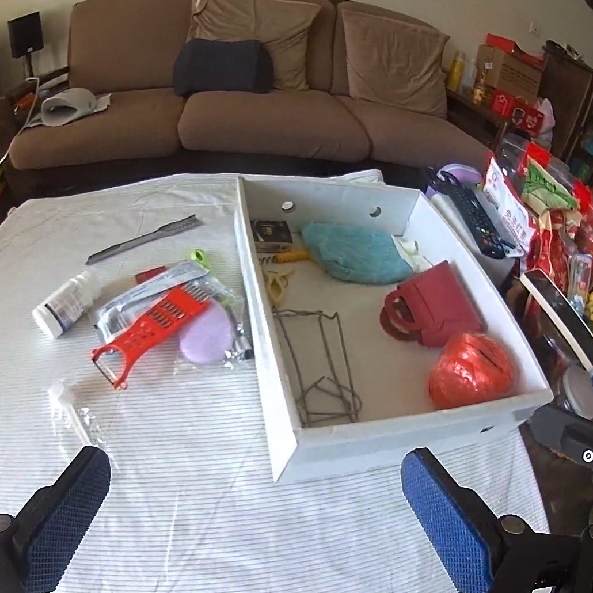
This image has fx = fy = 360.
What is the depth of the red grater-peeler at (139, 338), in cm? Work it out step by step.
True size: about 15.4 cm
Edge pixels: (104, 374), (195, 284)
Size in the image = sqrt((195 - 104)^2 + (374 - 284)^2) = 128 px
Depth = focal length * true size / size in the image = 360 * 15.4 / 128 = 43.3 cm
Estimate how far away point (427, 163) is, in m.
1.081
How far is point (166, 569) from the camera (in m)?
0.269
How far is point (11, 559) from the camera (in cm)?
5.3
